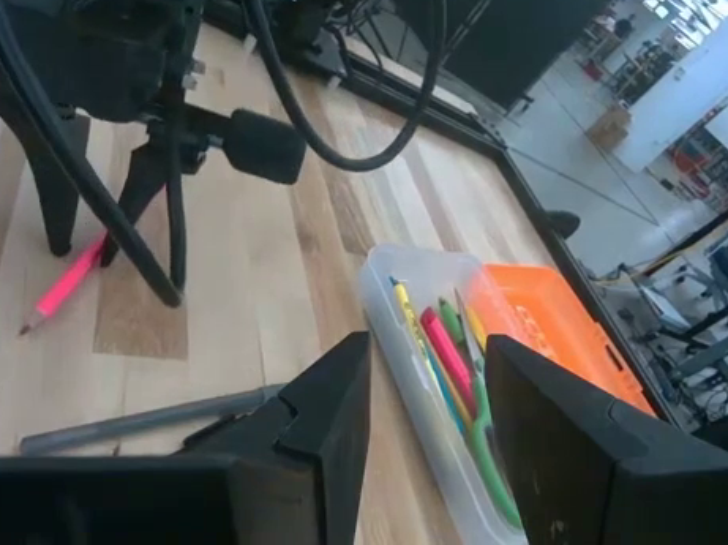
| EE-frame vertical error the scissors at column 480, row 435 | Down: 6.6 inches. |
| the scissors at column 480, row 435 side relative to gripper (left/right) | Right. |
| the scissors at column 480, row 435 distance from viewpoint | 13.3 inches. |
